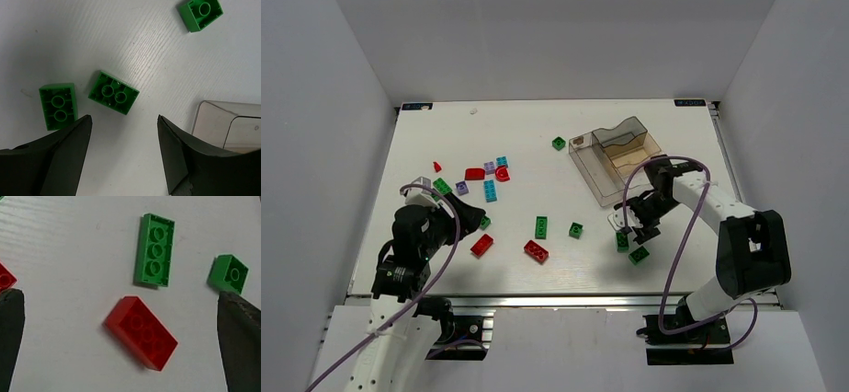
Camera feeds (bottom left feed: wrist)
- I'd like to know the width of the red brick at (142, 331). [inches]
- about 1.4 inches
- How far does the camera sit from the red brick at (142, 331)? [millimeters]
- about 350 millimeters
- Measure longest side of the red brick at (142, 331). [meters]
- about 0.067 meters
